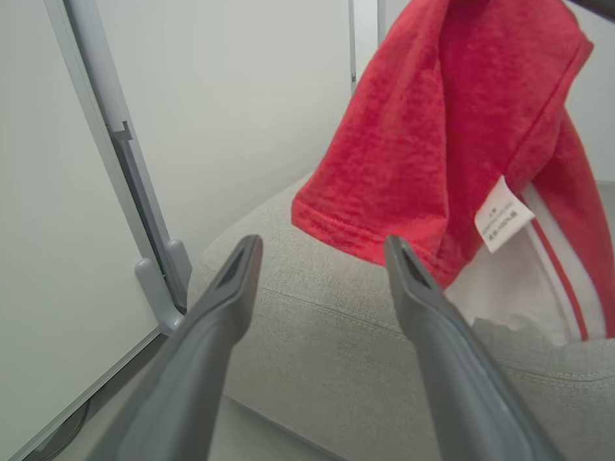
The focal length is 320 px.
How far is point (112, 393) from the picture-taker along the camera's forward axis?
697mm

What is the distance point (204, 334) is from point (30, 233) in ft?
1.918

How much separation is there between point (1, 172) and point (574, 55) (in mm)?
639

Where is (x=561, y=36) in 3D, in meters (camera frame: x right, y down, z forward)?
(0.114, -0.088, 0.128)

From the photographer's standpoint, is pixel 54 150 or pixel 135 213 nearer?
pixel 54 150

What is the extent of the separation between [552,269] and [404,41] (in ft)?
0.447

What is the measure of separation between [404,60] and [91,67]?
59.2cm

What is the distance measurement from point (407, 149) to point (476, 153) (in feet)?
0.110

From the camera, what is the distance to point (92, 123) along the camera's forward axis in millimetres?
552

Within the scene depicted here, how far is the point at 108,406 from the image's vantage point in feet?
2.203

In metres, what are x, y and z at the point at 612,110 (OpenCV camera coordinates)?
(1.039, -0.411, 0.958)

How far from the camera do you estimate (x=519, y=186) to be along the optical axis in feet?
0.469

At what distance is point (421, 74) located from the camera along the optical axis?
148 millimetres

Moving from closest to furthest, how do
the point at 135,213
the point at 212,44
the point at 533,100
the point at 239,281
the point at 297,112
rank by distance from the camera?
the point at 239,281 < the point at 533,100 < the point at 135,213 < the point at 212,44 < the point at 297,112

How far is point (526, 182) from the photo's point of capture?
144 mm

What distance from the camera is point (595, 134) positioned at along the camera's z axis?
102.3cm

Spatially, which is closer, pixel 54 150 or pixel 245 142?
pixel 54 150

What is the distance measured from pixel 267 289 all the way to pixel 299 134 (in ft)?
2.674

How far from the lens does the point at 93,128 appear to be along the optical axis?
0.555 m

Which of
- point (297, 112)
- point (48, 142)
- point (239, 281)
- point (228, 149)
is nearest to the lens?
point (239, 281)

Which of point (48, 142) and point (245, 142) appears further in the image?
point (245, 142)

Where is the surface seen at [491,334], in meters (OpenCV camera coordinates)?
(0.167, 0.094, 0.274)

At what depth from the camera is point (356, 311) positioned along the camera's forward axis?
13.12 inches
